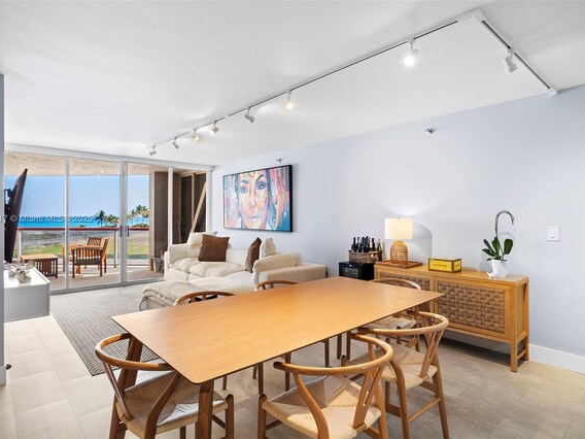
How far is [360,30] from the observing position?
2.08 metres

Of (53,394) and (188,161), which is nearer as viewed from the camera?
(53,394)

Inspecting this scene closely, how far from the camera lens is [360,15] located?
76.1 inches

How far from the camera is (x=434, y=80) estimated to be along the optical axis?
2.83 meters

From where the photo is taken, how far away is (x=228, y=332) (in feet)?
5.42

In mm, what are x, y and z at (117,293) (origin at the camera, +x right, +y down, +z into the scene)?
(-2995, 1264, 5828)

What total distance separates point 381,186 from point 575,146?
192 centimetres

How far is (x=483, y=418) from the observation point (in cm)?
226

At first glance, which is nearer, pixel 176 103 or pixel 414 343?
pixel 414 343

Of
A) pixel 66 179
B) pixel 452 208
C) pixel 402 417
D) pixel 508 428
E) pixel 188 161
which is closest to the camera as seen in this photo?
pixel 402 417

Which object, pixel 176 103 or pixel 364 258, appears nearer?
pixel 176 103

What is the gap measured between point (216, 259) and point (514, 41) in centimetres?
514

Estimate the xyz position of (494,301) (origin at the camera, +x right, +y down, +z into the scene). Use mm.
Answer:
(1799, 729, 3045)

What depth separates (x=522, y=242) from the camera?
3.26m

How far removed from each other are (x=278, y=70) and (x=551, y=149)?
8.33 ft

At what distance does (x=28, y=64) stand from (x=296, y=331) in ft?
9.07

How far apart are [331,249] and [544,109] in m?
2.93

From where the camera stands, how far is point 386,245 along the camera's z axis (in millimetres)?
4301

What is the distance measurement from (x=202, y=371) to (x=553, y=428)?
232 centimetres

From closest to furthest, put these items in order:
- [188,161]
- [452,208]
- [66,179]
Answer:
[452,208] < [66,179] < [188,161]

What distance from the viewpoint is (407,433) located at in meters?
1.76

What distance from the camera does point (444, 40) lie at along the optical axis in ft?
7.25

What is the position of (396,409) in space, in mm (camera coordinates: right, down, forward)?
(609, 1119, 2012)
